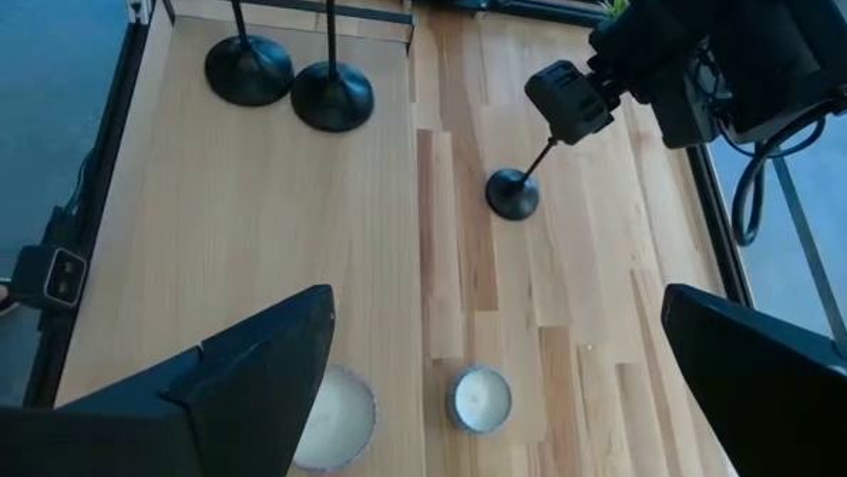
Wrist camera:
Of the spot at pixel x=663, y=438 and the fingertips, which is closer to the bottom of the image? the spot at pixel x=663, y=438
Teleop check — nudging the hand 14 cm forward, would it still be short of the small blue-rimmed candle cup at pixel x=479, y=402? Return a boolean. true
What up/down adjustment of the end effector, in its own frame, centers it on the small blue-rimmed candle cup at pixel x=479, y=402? down 27.0 cm
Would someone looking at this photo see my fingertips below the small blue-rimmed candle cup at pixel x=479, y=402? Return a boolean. false
